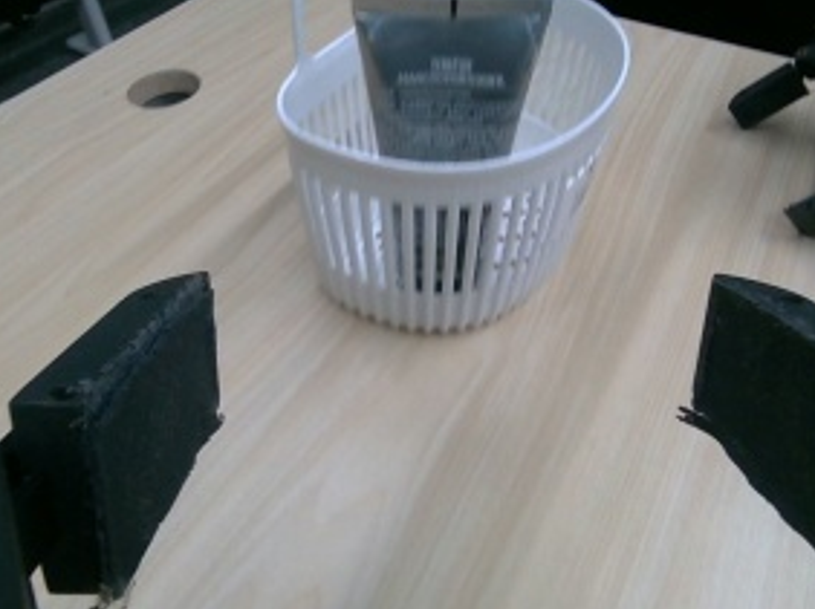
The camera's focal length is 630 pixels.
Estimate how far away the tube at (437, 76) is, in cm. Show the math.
Actual span ≈ 5.9 cm
Endpoints: (365, 76), (530, 76)
Span in the image = 530 − 365 = 165 px
Distance from the camera = focal length × actual span / span in the image = 630 × 5.9 / 165 = 22.5 cm
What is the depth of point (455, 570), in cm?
21.7
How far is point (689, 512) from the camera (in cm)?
22.9
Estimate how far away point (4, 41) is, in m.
1.884
